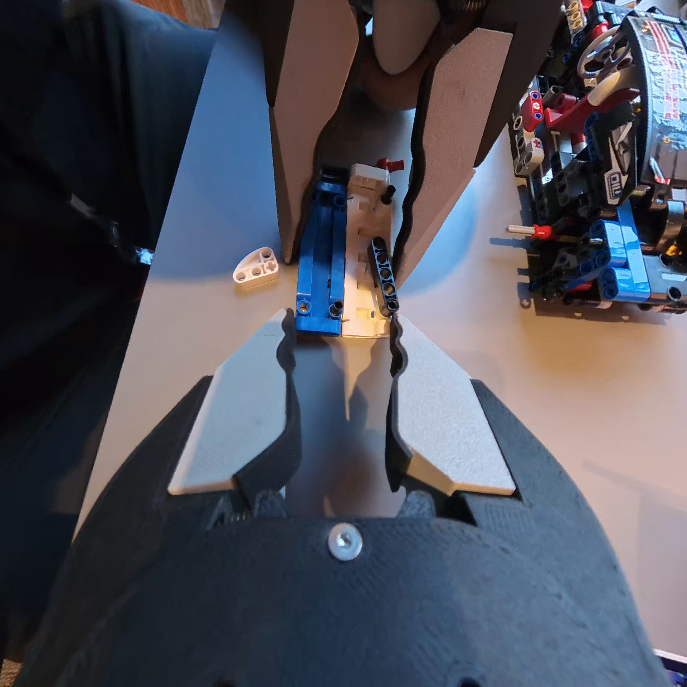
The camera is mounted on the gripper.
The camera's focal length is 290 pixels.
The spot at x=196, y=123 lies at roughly 17.2 centimeters from the camera.
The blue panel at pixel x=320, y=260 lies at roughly 15.6 centimeters from the camera.
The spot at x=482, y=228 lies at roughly 18.2 centimeters from the camera.
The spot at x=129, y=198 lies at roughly 23.2 centimeters from the camera.
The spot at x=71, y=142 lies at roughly 18.2 centimeters from the camera.
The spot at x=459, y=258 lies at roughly 17.5 centimeters from the camera.
